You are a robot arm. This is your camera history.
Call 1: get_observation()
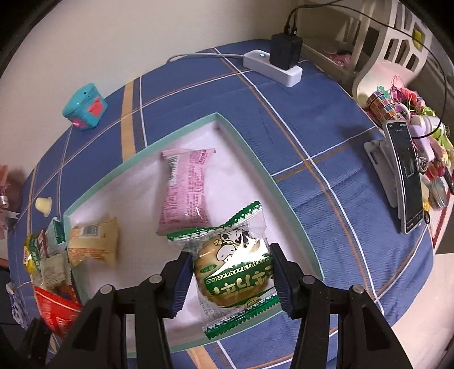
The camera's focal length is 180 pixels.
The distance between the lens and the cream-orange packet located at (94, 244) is 0.157 m.
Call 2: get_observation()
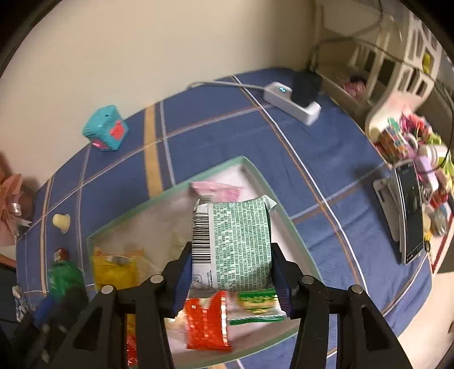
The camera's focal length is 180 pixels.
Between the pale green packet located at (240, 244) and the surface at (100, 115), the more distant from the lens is the surface at (100, 115).
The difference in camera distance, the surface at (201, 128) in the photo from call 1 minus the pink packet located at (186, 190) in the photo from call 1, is 0.050 m.
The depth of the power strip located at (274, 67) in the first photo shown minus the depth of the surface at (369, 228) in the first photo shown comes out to 0.066 m.
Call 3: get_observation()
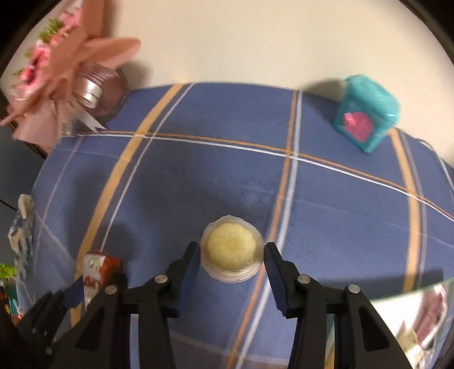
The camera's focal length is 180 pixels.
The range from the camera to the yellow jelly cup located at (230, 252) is 0.087 m.
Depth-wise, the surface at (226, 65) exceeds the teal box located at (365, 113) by 0.097 m.
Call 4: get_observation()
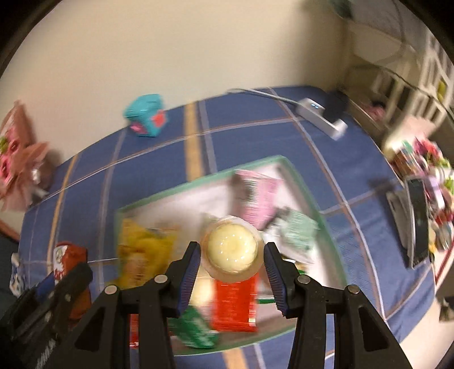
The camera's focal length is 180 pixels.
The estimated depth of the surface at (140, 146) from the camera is 0.362 m.
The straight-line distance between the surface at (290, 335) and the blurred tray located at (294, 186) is 0.220 m.
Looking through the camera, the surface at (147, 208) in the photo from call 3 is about 0.189 m away.
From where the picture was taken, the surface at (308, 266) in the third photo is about 0.148 m away.
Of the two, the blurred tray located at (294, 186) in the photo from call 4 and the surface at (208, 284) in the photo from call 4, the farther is the blurred tray located at (294, 186) in the photo from call 4.
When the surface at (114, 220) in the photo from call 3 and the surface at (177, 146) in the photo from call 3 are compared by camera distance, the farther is the surface at (177, 146) in the photo from call 3.
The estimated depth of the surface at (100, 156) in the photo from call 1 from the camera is 0.245 m.
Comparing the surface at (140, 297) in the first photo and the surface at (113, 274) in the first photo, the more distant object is the surface at (113, 274) in the first photo.
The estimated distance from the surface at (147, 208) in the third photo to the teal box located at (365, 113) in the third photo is 0.292 m.
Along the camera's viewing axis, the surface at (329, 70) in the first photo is 0.276 m out.
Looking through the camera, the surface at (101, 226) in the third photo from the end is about 0.254 m away.
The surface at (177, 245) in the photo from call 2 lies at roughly 0.227 m from the camera.
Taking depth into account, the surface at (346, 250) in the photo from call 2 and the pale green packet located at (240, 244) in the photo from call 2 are 0.189 m apart.
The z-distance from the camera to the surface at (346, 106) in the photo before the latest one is 0.165 m.
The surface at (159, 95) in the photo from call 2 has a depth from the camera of 0.364 m.
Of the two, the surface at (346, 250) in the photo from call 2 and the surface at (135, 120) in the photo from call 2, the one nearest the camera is the surface at (346, 250) in the photo from call 2.
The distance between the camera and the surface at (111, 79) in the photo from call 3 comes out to 0.209 m.
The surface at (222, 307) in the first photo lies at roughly 0.092 m from the camera.
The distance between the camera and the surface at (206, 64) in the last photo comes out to 0.344 m.
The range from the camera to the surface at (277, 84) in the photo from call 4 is 0.426 m.
